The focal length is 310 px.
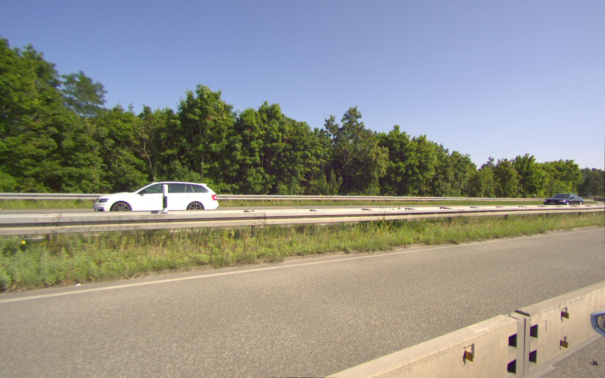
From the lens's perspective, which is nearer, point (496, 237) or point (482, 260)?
point (482, 260)

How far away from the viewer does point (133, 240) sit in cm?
641

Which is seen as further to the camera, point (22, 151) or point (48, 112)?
point (48, 112)

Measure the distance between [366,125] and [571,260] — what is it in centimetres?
2984

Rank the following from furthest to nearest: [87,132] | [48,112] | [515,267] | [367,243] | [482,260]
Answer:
[48,112] → [87,132] → [367,243] → [482,260] → [515,267]

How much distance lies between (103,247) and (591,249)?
38.8ft

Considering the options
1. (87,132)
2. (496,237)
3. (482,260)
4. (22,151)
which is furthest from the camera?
(87,132)

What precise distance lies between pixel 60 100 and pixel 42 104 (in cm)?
353

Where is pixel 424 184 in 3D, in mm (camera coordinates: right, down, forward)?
(15065, -782, 38976)

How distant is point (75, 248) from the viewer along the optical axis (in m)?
5.70

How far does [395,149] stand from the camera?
122ft

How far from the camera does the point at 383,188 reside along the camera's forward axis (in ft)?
119

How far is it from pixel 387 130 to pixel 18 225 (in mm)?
36052

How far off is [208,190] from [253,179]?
1329 centimetres

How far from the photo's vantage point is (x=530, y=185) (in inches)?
2216

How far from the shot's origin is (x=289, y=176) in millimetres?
35127

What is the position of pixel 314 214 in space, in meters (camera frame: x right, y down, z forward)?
(0.27, 0.60, 8.37)

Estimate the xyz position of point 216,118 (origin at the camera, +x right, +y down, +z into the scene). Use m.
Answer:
(-6.81, -5.44, 24.03)

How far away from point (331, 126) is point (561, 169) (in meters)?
62.1

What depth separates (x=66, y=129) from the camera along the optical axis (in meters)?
23.6

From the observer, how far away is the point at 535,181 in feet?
177

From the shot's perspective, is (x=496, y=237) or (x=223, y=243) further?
(x=496, y=237)

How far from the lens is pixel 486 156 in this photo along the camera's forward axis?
65.1 meters
